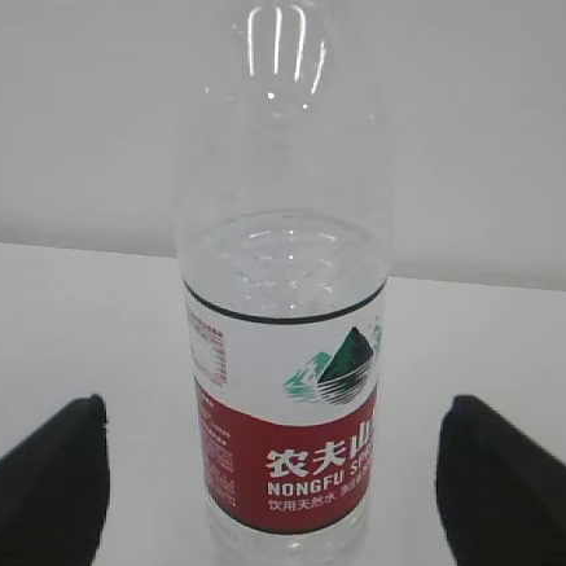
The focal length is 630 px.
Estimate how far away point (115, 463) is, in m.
0.292
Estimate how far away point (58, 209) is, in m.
0.465
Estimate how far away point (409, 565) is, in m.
0.245
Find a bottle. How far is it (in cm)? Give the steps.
Location: (285, 245)
Edge pixels: (187, 292), (384, 292)
Span in the image = 384 - 187 = 197 px
True span ≈ 5.7 cm
Distance = focal length × true span / span in the image = 630 × 5.7 / 197 = 18.2 cm
